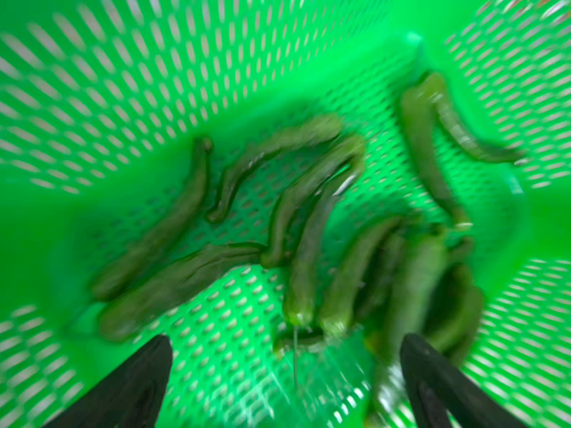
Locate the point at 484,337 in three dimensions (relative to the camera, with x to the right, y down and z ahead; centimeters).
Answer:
(12.9, 7.5, 15.8)

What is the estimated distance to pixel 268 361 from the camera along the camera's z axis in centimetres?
14.9

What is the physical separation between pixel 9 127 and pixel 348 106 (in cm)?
18.3

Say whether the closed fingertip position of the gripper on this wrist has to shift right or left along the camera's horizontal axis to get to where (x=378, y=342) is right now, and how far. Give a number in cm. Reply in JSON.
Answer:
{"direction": "right", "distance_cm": 5.3}

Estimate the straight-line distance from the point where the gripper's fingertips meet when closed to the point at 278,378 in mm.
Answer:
70

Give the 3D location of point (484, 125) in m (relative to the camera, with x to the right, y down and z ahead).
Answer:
(0.165, -0.069, 0.200)

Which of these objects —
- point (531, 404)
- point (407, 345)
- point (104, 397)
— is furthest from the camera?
point (531, 404)

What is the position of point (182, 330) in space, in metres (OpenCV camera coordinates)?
(-0.060, 0.064, 0.141)

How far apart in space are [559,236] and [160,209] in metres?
0.28

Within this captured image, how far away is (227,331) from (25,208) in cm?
11.6

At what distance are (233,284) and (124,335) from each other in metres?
0.06

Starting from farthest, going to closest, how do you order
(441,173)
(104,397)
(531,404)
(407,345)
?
(441,173) → (531,404) → (407,345) → (104,397)

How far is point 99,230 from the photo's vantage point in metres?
0.14

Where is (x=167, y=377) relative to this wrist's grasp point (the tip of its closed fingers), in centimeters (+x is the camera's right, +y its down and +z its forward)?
(-4.6, 1.1, -0.1)

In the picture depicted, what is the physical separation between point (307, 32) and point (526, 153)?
19.1 cm

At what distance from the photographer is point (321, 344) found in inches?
5.90

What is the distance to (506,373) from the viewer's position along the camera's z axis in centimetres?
13.9

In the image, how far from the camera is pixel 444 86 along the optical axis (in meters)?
0.17

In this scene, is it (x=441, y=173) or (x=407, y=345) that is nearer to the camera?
(x=407, y=345)

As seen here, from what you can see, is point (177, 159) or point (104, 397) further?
point (177, 159)

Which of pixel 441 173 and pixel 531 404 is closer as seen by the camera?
pixel 531 404

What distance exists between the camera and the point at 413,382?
8.6 cm

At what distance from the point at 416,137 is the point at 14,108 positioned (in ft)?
0.71

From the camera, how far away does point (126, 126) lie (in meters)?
0.12

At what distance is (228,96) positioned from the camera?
0.14 meters

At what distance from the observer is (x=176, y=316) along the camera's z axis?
0.461 ft

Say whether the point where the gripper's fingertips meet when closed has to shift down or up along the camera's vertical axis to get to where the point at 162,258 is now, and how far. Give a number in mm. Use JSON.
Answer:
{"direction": "up", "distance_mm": 25}
